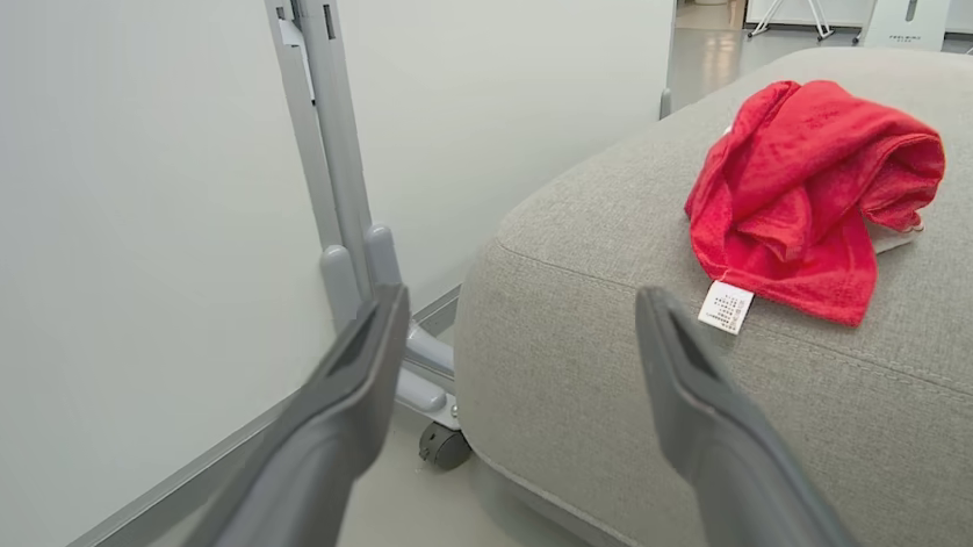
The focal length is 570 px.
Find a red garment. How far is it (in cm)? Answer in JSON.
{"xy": [827, 159], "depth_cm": 34.3}
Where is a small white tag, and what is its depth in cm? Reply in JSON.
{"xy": [723, 310], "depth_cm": 33.9}
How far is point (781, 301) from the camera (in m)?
0.332
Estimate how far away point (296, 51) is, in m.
0.563
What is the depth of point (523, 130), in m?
0.899
